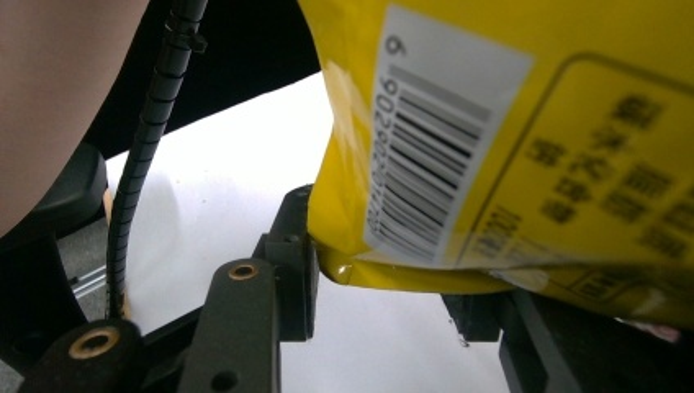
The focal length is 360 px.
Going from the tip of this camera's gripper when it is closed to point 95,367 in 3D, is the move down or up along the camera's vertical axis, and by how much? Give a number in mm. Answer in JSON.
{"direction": "down", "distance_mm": 17}

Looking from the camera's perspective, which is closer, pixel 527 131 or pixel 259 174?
pixel 527 131

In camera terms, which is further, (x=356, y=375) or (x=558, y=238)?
(x=356, y=375)

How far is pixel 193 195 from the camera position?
0.994ft

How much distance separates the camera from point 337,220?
78 mm

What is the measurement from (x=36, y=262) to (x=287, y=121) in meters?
0.230

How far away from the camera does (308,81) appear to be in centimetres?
41.4

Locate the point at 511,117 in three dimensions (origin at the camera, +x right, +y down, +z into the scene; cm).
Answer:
(2.0, -0.9, 4.2)

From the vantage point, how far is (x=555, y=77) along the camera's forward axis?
0.037 m

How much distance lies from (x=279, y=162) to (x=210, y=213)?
2.88 inches

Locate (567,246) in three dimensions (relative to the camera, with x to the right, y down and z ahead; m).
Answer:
(0.037, 0.008, 0.058)

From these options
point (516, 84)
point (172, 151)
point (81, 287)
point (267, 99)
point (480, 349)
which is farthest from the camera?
point (81, 287)

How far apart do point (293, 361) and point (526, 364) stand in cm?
15.0

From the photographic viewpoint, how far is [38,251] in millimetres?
248

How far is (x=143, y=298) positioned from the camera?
0.238m

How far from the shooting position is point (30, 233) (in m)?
0.211

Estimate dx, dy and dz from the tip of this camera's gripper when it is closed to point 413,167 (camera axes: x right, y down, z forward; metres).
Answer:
(0.001, -0.013, -0.058)

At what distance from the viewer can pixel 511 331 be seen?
0.073m

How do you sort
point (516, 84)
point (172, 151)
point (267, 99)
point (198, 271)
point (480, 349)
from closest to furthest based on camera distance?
point (516, 84) < point (480, 349) < point (198, 271) < point (172, 151) < point (267, 99)

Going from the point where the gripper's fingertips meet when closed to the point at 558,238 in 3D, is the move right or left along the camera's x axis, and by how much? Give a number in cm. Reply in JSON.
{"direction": "right", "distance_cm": 2.6}

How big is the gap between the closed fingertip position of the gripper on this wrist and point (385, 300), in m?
0.112

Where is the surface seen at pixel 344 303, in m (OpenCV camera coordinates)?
(-0.001, 0.064, 0.213)

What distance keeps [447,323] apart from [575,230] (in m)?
0.154

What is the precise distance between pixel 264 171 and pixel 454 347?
0.206 metres

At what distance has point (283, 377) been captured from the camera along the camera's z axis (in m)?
0.189

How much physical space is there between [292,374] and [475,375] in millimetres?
94

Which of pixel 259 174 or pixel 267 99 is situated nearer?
pixel 259 174
